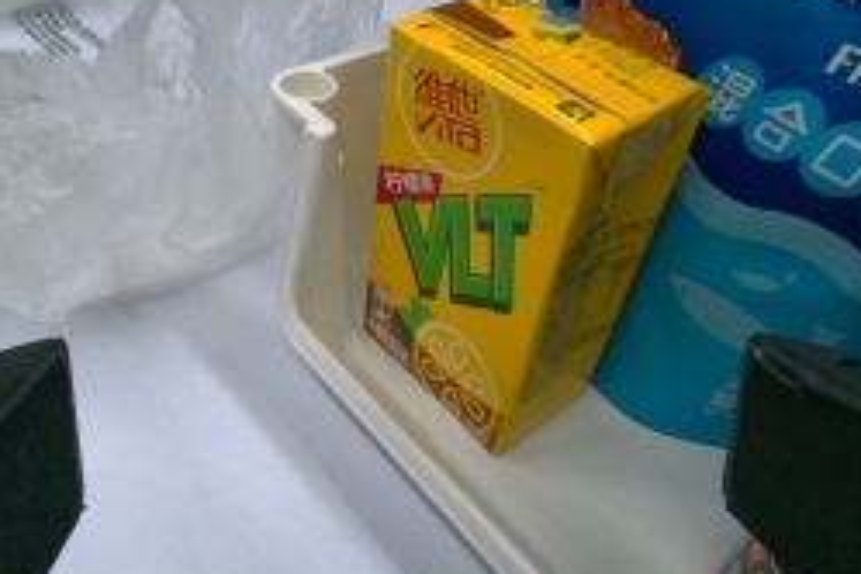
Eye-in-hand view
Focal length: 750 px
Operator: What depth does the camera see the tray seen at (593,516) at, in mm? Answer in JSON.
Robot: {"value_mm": 210}
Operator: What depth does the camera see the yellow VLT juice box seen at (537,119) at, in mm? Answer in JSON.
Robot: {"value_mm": 156}
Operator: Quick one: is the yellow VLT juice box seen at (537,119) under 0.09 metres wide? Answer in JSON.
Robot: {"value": true}
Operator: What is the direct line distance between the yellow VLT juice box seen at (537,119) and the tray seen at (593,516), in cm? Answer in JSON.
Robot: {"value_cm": 11.5}
